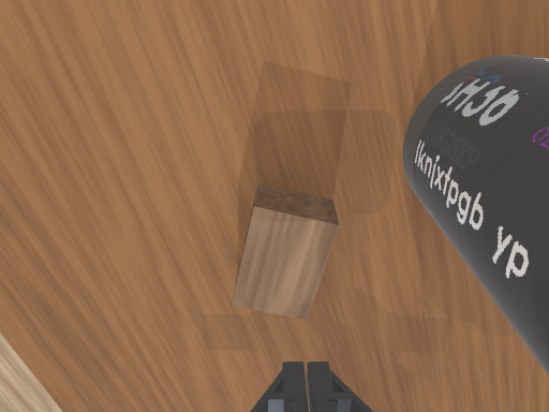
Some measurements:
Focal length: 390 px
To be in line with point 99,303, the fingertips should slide 10 cm to the left.
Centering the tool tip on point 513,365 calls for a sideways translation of 12 cm to the right.
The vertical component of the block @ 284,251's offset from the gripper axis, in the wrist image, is 1 cm up.
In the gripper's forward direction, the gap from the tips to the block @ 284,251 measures 5 cm.
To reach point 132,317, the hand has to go left.
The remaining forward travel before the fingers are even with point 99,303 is 7 cm.
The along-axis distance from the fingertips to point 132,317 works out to 7 cm.
